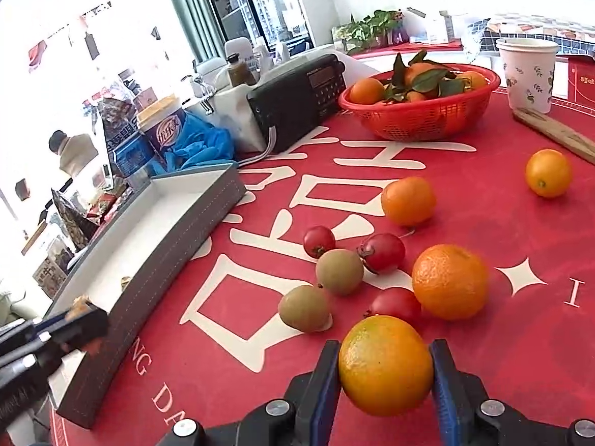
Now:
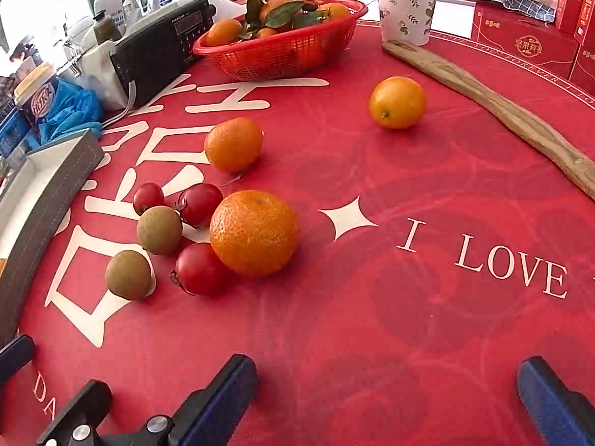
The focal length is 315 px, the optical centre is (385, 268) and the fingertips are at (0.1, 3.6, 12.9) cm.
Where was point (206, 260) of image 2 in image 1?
[404, 302]
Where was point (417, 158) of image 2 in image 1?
[568, 224]
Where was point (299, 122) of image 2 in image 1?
[458, 184]
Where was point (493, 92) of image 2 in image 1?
out of view
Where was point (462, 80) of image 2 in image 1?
[590, 149]
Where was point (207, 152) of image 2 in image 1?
[386, 206]
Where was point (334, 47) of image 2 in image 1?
[474, 114]
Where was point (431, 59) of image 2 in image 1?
[560, 128]
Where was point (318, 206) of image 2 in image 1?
[494, 264]
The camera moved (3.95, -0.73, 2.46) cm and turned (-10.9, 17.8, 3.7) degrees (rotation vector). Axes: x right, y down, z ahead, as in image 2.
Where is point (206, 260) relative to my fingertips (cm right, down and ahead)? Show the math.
In image 1: (404, 302)
Lens distortion: too large to triangulate
Depth by eye ≈ 11.7 cm
Right of the camera ≈ -7.5 cm
Down from the camera ≈ -0.3 cm
Offset = (right, down, depth) − fingertips = (-7.5, -0.3, 11.7) − (0.1, 3.6, 12.9) = (-7.6, -3.9, -1.2) cm
Between the fingers? no
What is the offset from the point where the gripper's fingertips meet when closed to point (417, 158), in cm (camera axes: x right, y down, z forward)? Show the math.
In image 1: (568, 224)
Lens distortion: too large to triangulate
Depth by eye ≈ 17.3 cm
Right of the camera ≈ 1.8 cm
Down from the camera ≈ -6.3 cm
Offset = (right, down, depth) − fingertips = (1.8, -6.3, 17.3) − (0.1, 3.6, 12.9) = (1.7, -9.9, 4.4) cm
Between the fingers? no
